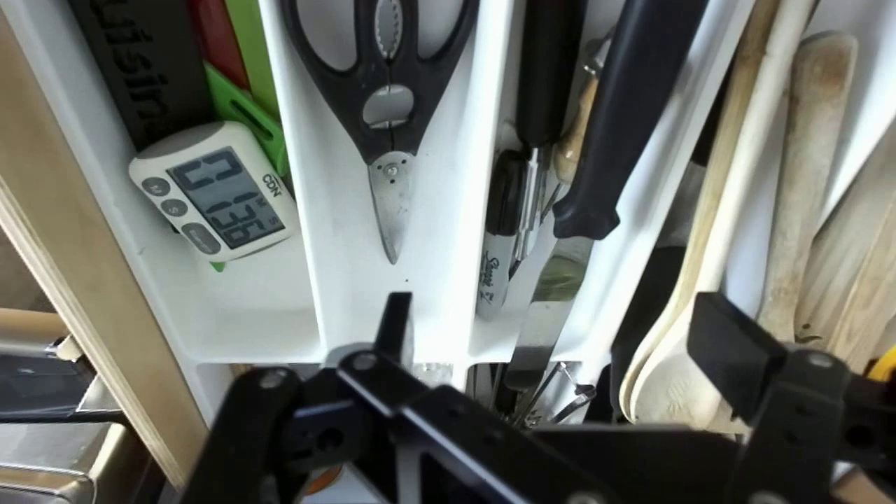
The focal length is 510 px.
Q: Does the timer stretch wider than 100 millimeters? (Y/N)
A: N.
Q: From the spoon at x=731, y=210, how far is the black-handled straight spatula at x=595, y=197, in millimeters?
A: 73 millimeters.
Q: what is distance of the timer to the camera
[millimeters]
A: 267 millimeters.
Q: In the actual world, the scissors at x=349, y=99 are how far from the timer at x=213, y=190, in millimeters?
A: 92 millimeters.
